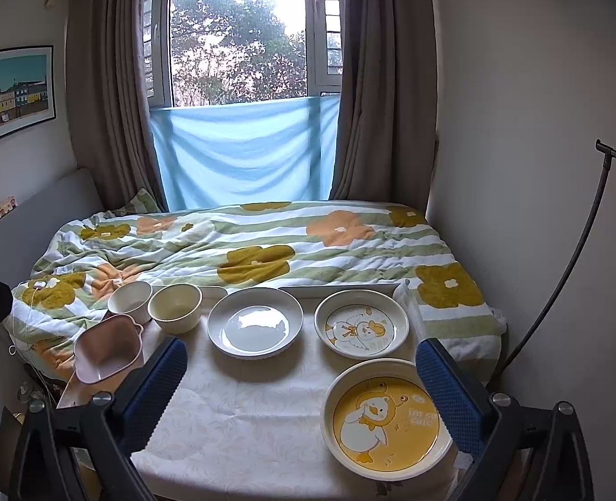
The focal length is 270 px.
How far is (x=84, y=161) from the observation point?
1.22 metres

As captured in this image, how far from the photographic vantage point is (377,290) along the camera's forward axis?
541 millimetres

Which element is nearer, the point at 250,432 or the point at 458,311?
the point at 250,432

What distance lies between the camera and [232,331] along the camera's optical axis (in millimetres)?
475

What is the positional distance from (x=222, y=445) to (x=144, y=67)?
69.88 inches

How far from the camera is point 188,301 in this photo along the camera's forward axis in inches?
19.87

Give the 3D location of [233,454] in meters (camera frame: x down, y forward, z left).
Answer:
(0.268, 0.275, 0.097)

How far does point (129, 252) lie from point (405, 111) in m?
1.51

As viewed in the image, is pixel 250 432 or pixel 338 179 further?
pixel 338 179

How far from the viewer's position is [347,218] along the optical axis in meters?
1.23

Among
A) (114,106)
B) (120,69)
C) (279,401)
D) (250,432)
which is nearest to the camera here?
(250,432)

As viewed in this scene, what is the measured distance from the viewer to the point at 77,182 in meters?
1.13

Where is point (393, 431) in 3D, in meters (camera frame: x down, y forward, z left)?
(0.242, 0.296, -0.118)

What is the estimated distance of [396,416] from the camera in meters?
0.32

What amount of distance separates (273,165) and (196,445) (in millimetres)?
1506

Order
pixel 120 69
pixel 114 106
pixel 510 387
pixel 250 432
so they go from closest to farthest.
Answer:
pixel 250 432 → pixel 510 387 → pixel 120 69 → pixel 114 106

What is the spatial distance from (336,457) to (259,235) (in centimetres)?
97.8

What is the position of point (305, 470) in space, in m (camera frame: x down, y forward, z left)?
(0.277, 0.261, 0.001)

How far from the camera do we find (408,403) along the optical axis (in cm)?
33.1

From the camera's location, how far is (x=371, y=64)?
112.0cm

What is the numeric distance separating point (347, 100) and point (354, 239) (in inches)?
29.08

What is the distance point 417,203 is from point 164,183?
5.147ft

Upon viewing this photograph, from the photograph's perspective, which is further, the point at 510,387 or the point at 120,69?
the point at 120,69
